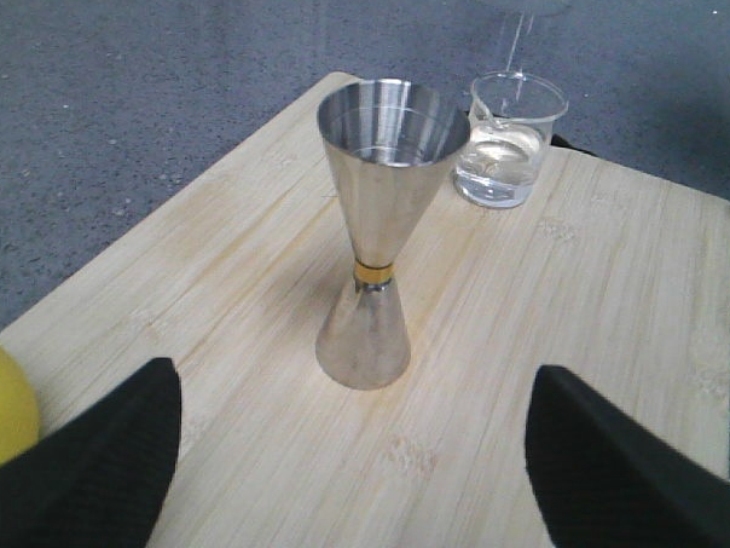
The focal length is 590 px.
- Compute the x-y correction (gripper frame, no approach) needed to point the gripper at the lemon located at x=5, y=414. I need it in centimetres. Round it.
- It's 10 centimetres left and 4 centimetres down in the gripper's frame.
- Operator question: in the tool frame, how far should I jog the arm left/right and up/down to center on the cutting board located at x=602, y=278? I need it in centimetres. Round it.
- You'd move 12 centimetres right and 5 centimetres down.
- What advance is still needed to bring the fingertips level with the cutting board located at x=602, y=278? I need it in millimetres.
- Looks like 173 millimetres.
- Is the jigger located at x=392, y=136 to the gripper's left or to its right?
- It's right for the jigger located at x=392, y=136.
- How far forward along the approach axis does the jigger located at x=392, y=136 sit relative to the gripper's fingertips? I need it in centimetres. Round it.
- 10 centimetres.
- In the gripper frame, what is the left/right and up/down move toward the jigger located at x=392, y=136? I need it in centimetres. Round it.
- It's 1 centimetre right and 3 centimetres up.
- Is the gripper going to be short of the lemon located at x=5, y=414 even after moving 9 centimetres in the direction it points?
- no
